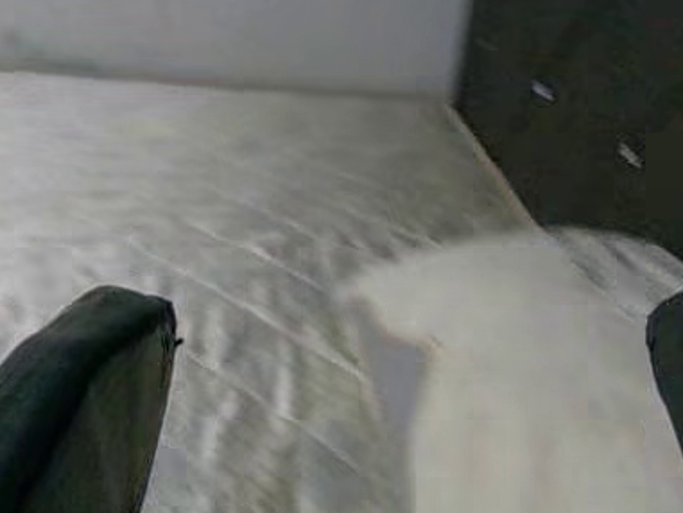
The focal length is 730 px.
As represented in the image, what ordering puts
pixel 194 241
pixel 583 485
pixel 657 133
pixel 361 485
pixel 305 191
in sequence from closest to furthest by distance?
pixel 583 485, pixel 361 485, pixel 657 133, pixel 194 241, pixel 305 191

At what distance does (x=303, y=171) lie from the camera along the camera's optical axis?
108.4 centimetres

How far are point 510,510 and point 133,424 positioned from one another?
0.365 m

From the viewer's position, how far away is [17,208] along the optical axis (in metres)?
0.908

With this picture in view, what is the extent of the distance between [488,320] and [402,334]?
79 mm

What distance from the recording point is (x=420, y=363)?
55.0 cm

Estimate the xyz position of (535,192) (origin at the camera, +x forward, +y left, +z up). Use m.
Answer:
(1.010, -0.271, 0.088)

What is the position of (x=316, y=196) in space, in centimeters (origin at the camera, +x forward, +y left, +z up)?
(101.8, 3.4, 8.3)

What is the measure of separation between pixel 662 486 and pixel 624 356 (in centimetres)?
10.4

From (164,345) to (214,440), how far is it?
535mm

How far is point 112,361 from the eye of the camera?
0.257ft

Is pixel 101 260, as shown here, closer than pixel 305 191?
Yes

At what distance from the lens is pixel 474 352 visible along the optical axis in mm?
521

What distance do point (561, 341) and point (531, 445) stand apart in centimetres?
9.2

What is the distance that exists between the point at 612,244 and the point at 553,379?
0.213 meters

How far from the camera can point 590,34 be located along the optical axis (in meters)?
0.875

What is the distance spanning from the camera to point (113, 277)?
801 mm

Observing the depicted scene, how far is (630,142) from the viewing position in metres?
0.778

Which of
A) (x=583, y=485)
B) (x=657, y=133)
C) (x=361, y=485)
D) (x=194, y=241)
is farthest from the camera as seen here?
(x=194, y=241)

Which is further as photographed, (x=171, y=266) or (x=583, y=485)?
(x=171, y=266)

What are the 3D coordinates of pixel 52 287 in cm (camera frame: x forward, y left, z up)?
(77.3, 30.4, -3.4)

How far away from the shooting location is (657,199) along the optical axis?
726mm
